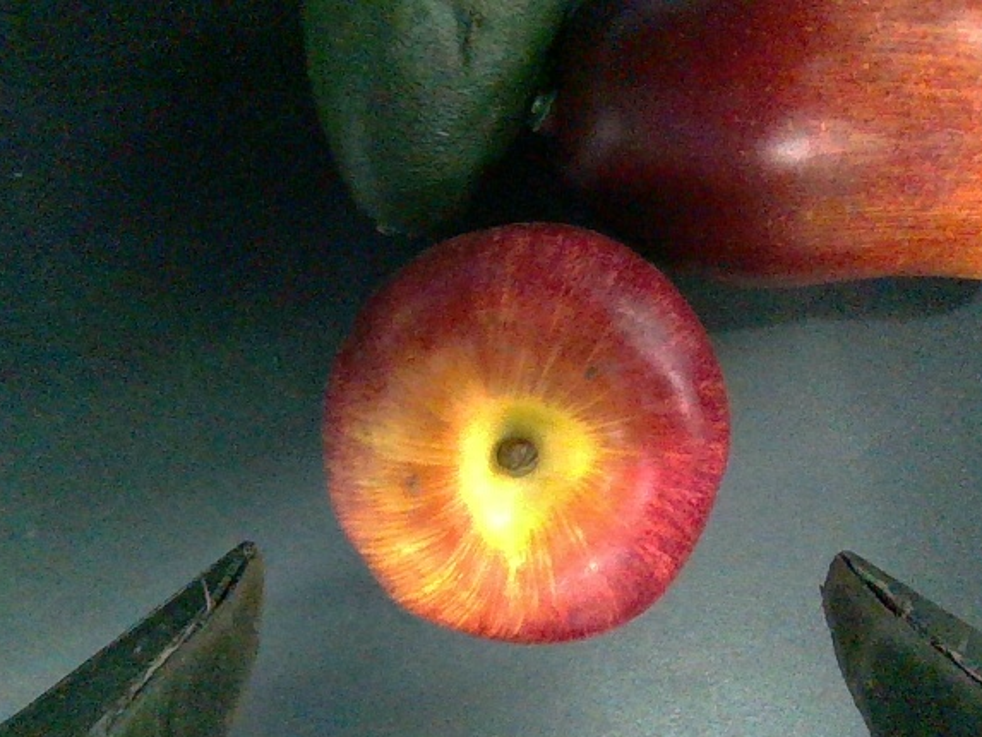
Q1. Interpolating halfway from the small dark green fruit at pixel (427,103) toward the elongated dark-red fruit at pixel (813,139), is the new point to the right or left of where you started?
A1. right

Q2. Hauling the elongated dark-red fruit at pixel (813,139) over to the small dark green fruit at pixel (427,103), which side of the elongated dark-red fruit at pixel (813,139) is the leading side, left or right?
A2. left

